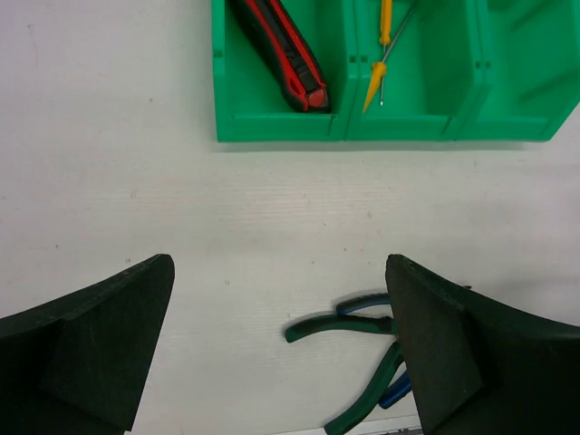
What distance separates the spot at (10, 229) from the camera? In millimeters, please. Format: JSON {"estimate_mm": 303}
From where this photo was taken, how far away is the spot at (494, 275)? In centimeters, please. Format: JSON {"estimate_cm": 39}
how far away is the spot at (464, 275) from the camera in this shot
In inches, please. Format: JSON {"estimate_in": 15}
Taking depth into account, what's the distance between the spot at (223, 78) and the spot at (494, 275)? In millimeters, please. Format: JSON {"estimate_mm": 347}
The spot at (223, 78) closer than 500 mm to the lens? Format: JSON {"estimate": true}
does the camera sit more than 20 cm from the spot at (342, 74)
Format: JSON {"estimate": true}
